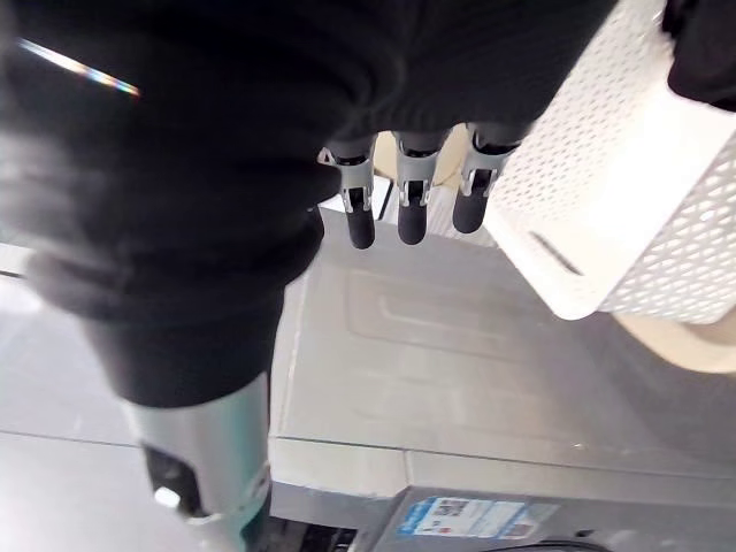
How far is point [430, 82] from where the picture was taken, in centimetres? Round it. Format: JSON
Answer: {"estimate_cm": 8}
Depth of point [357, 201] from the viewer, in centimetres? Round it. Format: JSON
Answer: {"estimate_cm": 18}
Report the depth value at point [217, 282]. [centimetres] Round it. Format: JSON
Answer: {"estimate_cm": 6}
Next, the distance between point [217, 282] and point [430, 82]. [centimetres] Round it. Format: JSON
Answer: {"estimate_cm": 6}
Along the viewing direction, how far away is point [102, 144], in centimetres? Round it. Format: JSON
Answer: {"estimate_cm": 5}
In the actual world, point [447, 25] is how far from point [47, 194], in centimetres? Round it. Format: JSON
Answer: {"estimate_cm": 7}
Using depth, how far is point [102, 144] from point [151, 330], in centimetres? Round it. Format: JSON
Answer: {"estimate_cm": 3}
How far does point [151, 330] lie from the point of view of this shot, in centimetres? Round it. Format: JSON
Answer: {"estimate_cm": 6}
